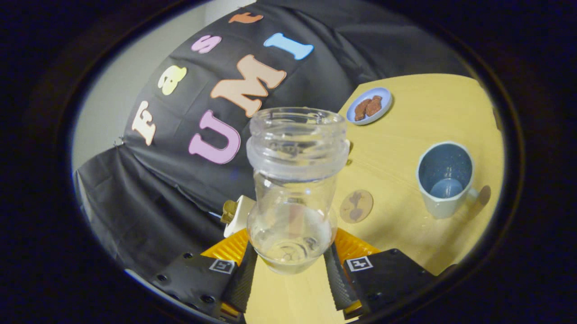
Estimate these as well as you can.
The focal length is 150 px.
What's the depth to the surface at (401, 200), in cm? 19.9 cm
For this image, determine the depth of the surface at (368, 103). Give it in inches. 16.8 in
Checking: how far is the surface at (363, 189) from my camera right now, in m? 0.293 m
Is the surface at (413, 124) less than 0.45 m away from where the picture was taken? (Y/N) Y
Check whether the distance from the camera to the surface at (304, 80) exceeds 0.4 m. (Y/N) Y
